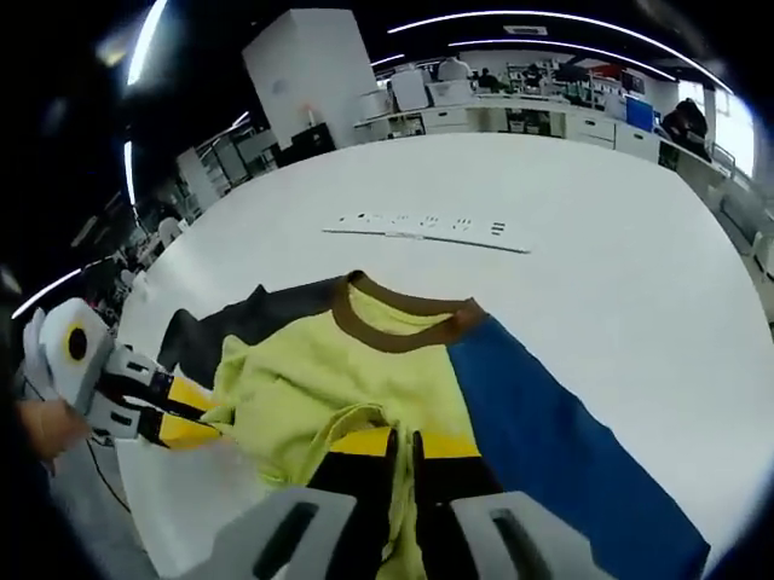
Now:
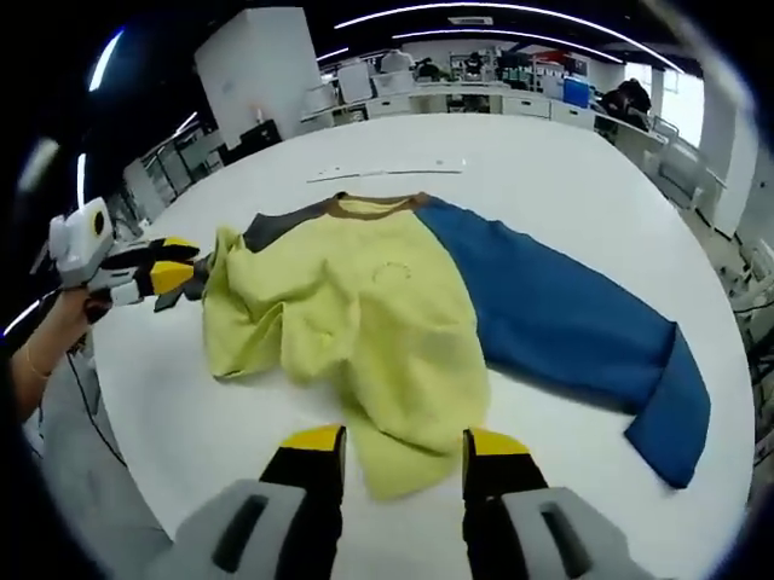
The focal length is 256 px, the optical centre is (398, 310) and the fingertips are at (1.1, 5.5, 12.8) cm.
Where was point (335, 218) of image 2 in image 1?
[339, 327]
